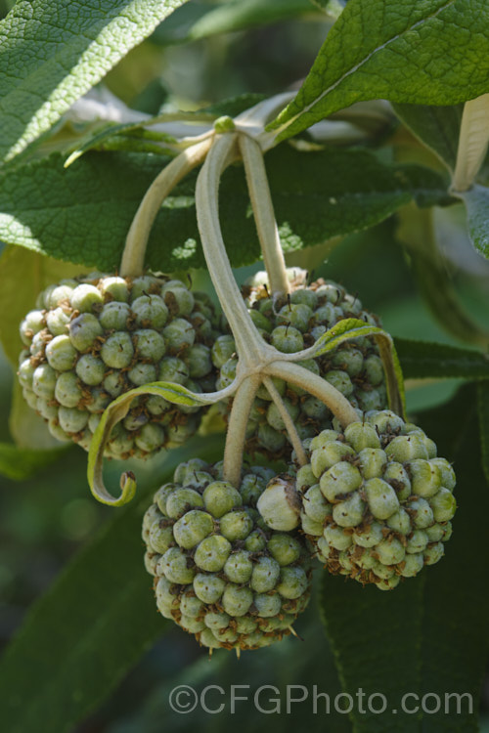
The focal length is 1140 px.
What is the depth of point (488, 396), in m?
0.175
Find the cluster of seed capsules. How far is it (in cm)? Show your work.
Pixel: (268, 513)
Edges: (42, 293), (412, 575)
Apparent size = √((412 − 42)² + (575 − 293)²) = 465 px
Real size ≈ 5.5 cm
Depth = focal length × real size / apparent size = 1140 × 5.5 / 465 = 13.5 cm
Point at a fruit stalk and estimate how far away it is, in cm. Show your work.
Pixel: (264, 213)
Edges: (244, 133), (280, 291)
Apparent size = √((280 − 244)² + (291 − 133)²) = 162 px
Real size ≈ 2.1 cm
Depth = focal length × real size / apparent size = 1140 × 2.1 / 162 = 14.8 cm
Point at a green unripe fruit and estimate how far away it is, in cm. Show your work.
Pixel: (223, 559)
Edges: (174, 475), (274, 639)
Apparent size = √((274 − 174)² + (639 − 475)²) = 192 px
Real size ≈ 2.2 cm
Depth = focal length × real size / apparent size = 1140 × 2.2 / 192 = 13.1 cm
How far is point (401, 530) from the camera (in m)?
0.127
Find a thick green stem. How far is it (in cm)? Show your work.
Pixel: (219, 254)
Edges: (215, 139), (246, 364)
Apparent size = √((246 − 215)² + (364 − 139)²) = 227 px
Real size ≈ 2.8 cm
Depth = focal length × real size / apparent size = 1140 × 2.8 / 227 = 14.1 cm
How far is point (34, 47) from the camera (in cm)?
13.6
